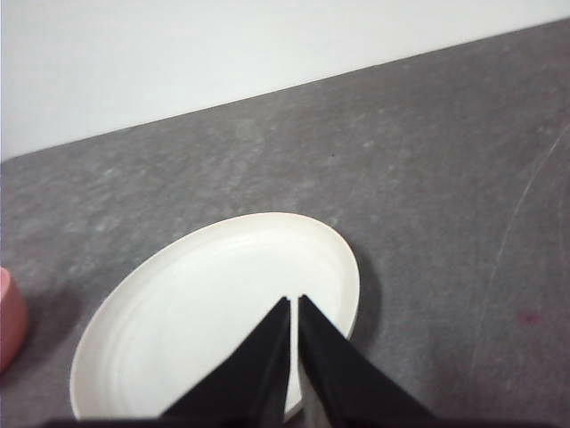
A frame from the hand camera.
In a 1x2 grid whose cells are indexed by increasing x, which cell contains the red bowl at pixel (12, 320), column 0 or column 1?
column 0

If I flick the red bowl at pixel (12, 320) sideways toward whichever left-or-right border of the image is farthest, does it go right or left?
right

